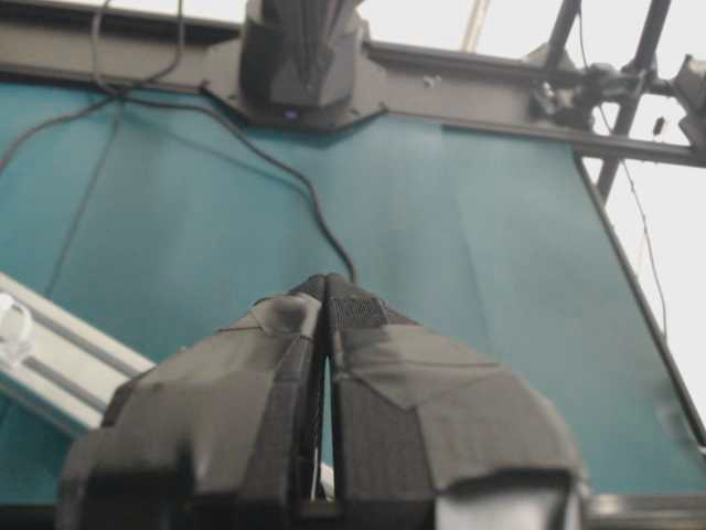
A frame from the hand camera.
Q: Tell me the distance from the viewpoint to the spot at <200, 73>. (in cm) A rough figure will do. Return JSON.
A: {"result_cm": 76}
Q: Depth estimate for the spot at <166, 336>, please. (in cm) A rough figure will do. Return JSON.
A: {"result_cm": 50}
Q: If I'm looking through this camera, how far away is the spot at <516, 273> in cm? A rough figure will do. Return JSON.
A: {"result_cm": 60}
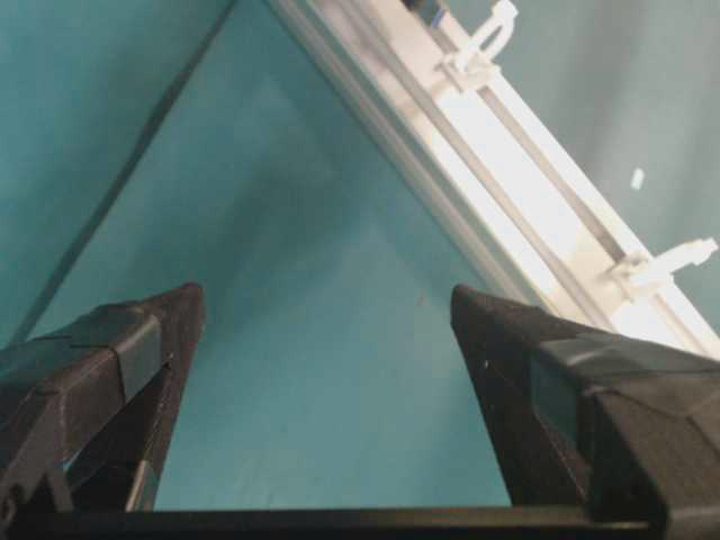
Q: Tell me the distance from the viewpoint to the spot at <309, 299>. (in cm) A rough figure will do. Return JSON.
A: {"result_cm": 30}
Q: Depth estimate for the spot at <314, 118>, please. (in cm) A rough figure will do. Return JSON.
A: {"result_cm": 33}
Q: If I'm looking through this camera, how far away is the spot at <304, 308> in cm? A rough figure will do. Return JSON.
A: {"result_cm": 30}
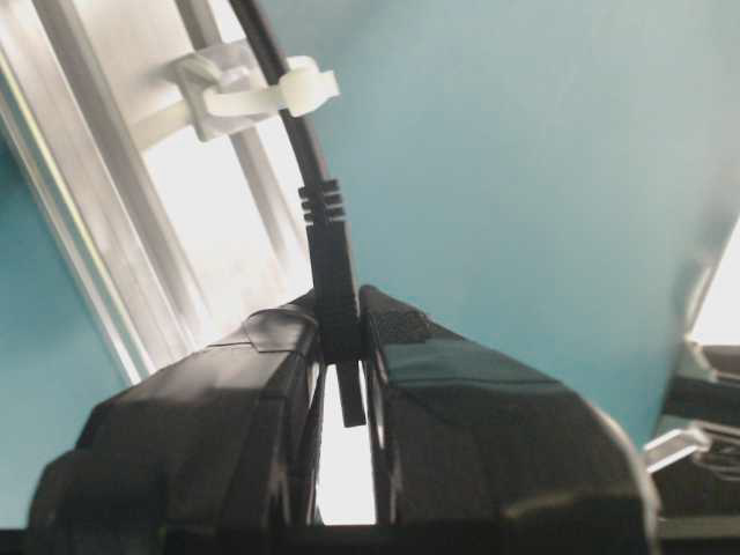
Q: Tell me the distance from the viewpoint to the spot at <724, 370>. (in cm) A rough figure will do. Return JSON.
A: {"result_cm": 31}
Q: Depth estimate for the spot at <505, 36>, please. (in cm) A rough figure will do. Return JSON.
A: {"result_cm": 27}
Q: If I'm looking through this camera, how far away is the spot at <22, 448> in cm? A rough figure will do. Return JSON.
A: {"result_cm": 18}
